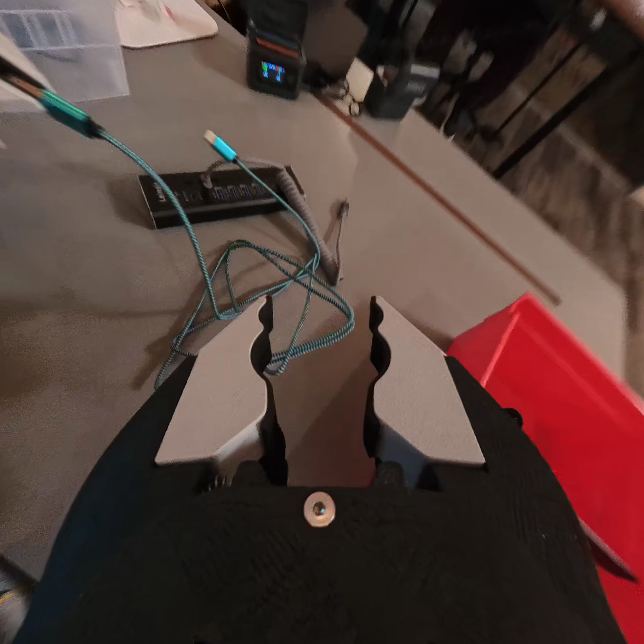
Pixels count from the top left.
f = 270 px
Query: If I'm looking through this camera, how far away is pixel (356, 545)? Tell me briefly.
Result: Pixel (356, 545) lies at roughly 4.5 cm from the camera.
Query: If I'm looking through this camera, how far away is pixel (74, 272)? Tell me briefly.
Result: Pixel (74, 272) lies at roughly 23.5 cm from the camera.
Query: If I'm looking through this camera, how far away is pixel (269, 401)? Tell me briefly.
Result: Pixel (269, 401) lies at roughly 7.7 cm from the camera.
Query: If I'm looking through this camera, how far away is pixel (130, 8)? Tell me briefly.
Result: Pixel (130, 8) lies at roughly 35.8 cm from the camera.
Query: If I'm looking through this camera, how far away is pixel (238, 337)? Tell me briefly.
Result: Pixel (238, 337) lies at roughly 10.2 cm from the camera.
